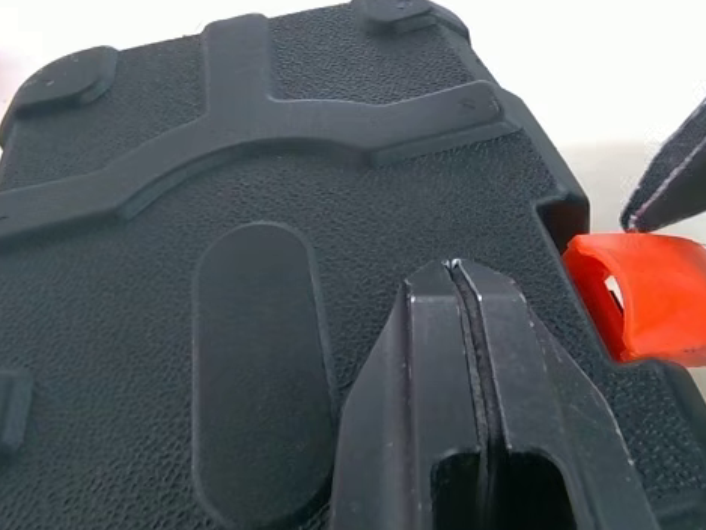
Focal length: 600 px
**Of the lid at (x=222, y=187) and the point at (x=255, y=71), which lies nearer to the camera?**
lid at (x=222, y=187)

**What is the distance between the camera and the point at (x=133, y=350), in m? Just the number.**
0.112

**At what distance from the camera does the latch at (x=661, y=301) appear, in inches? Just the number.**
4.1

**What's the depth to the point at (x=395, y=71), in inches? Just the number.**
6.1

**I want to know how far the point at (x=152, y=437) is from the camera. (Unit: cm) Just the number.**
10.1

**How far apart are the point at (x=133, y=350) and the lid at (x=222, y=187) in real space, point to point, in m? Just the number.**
0.043

